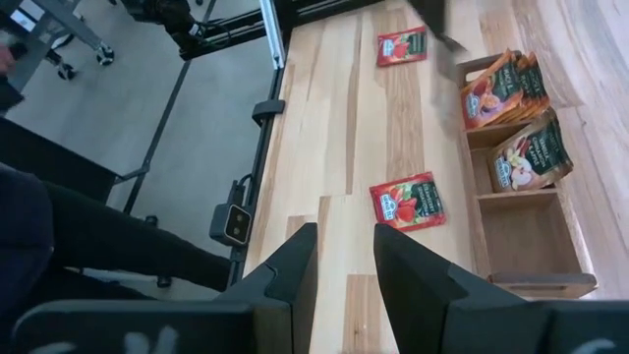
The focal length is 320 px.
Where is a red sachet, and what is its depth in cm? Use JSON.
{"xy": [407, 202], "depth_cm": 36.9}
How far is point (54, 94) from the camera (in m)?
3.28
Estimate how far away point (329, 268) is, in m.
0.37
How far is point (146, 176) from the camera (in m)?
2.04
